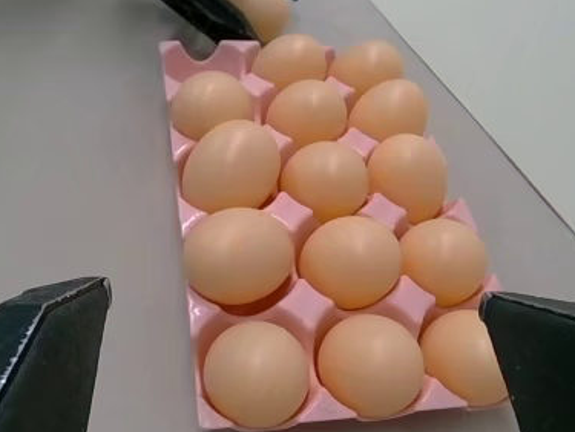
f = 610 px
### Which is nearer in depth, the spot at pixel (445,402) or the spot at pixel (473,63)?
the spot at pixel (445,402)

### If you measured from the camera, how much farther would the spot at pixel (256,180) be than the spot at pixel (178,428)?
about 1.7 inches

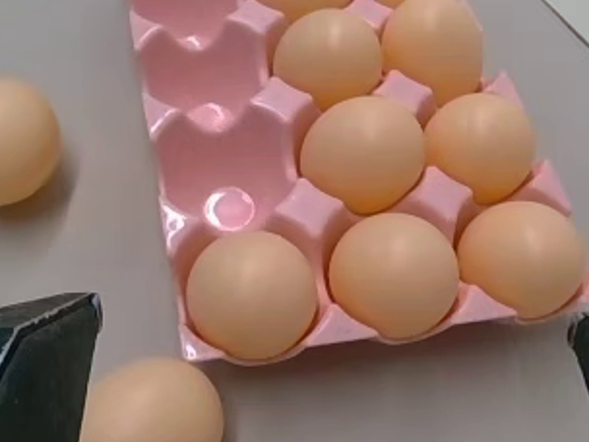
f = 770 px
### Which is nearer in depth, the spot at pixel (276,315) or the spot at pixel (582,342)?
the spot at pixel (582,342)

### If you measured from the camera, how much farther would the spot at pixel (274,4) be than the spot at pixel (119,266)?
about 1.8 inches

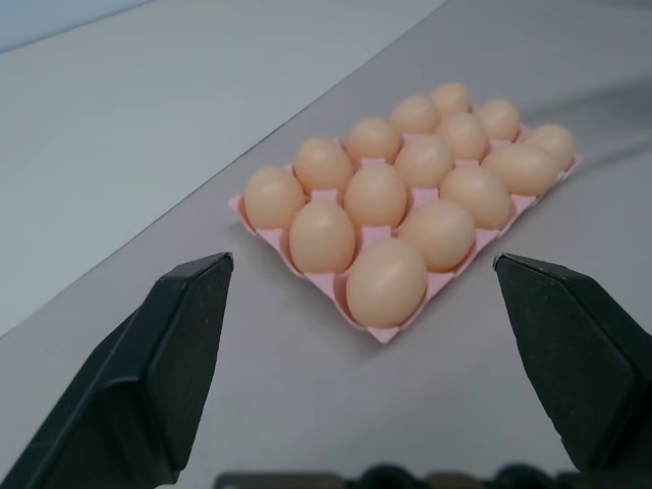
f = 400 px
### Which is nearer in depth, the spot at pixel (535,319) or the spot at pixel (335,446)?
the spot at pixel (535,319)

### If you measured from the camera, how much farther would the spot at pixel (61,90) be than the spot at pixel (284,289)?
about 6.3 inches

